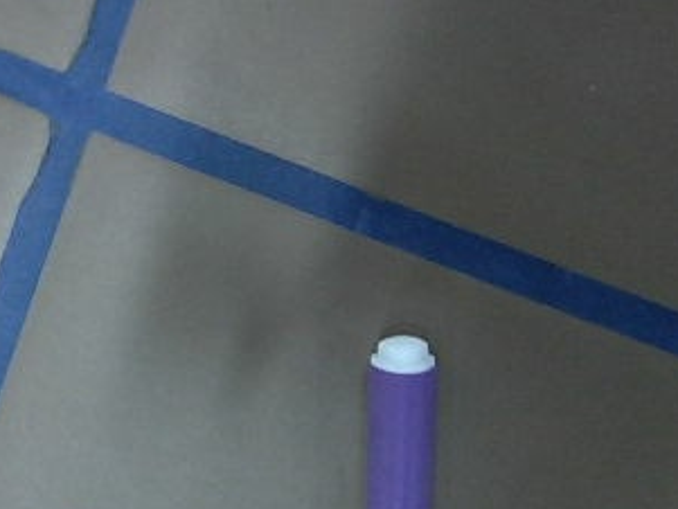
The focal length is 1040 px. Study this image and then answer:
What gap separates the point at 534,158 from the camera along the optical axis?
0.23m

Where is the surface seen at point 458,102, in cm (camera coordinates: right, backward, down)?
(2.5, -22.4, -3.2)

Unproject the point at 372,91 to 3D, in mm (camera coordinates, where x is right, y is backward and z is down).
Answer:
(7, -224, -35)

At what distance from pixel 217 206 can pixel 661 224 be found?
0.318ft

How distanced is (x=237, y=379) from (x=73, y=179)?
2.24 inches

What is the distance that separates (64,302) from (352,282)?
6.4cm

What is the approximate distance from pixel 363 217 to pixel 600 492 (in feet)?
0.28

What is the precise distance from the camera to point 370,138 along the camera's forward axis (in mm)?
225

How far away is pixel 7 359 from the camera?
0.23 m

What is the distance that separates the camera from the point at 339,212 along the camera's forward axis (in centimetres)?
22.7

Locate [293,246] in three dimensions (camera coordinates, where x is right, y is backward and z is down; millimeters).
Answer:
(-10, -229, -2)

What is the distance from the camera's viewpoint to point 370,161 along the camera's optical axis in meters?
0.23

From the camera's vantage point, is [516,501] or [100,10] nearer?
[100,10]

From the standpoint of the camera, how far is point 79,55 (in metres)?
0.22

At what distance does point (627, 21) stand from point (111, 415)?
141 millimetres

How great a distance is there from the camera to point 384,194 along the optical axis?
0.23 metres

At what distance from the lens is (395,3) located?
0.22 metres

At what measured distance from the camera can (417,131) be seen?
22.5 cm

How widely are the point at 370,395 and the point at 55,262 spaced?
0.247ft
